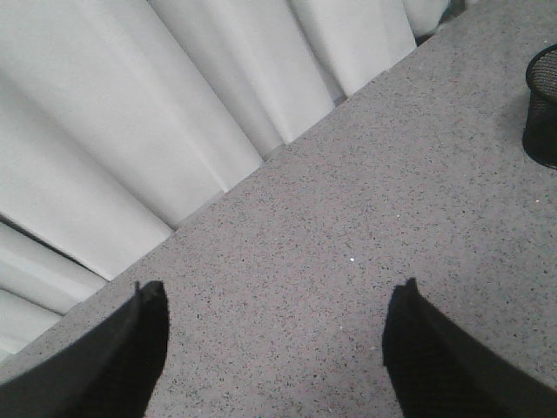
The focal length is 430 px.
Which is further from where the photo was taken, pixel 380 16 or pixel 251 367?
pixel 380 16

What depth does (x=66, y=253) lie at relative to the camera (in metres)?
0.515

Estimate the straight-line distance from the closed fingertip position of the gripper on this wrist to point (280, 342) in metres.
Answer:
0.347

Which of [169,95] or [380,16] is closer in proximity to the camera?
[169,95]

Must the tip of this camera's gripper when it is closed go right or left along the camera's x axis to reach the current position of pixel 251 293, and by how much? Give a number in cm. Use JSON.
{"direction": "left", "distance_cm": 3.1}

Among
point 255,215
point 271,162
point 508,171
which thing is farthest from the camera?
point 271,162

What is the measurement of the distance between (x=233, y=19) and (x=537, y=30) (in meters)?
0.409

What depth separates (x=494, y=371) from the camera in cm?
7.5

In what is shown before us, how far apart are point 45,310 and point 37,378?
55.7 cm

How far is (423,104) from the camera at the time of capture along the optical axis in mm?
564

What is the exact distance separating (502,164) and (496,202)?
5.1 cm

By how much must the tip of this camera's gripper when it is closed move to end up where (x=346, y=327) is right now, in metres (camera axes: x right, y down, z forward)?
(0.067, 0.102, 0.310)

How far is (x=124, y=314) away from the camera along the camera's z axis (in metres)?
0.091

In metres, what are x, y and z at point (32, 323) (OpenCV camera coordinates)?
(-0.308, 0.165, 0.542)

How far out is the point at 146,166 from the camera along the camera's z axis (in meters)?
0.527

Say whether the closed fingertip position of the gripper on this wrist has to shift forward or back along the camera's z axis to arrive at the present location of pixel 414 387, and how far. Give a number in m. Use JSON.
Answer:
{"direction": "back", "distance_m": 0.022}

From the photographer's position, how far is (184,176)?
22.05 inches

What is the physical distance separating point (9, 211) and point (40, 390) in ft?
1.464

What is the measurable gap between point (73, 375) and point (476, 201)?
458mm

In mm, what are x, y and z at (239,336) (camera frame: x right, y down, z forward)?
(-42, 155, 461)

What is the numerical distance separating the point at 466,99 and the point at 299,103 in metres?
0.211

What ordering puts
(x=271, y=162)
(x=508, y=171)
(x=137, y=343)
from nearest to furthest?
(x=137, y=343) < (x=508, y=171) < (x=271, y=162)

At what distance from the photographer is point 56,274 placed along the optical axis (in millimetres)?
516

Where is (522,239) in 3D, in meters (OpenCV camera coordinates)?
(0.235, 0.047, 0.418)

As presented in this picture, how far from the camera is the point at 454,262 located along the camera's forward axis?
428 mm

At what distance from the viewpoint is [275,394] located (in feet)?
1.355

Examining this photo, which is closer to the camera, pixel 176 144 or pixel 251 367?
pixel 251 367
